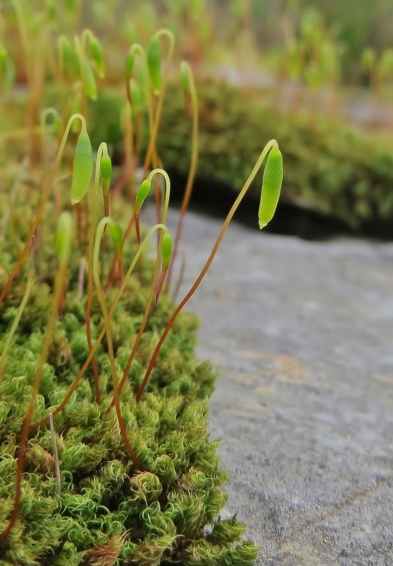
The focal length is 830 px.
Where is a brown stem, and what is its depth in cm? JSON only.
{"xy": [204, 268], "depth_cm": 3.3}
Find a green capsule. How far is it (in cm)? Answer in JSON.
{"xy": [270, 186], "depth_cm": 3.2}
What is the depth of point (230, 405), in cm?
4.4
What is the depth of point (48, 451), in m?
0.034
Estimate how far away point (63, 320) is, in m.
0.044
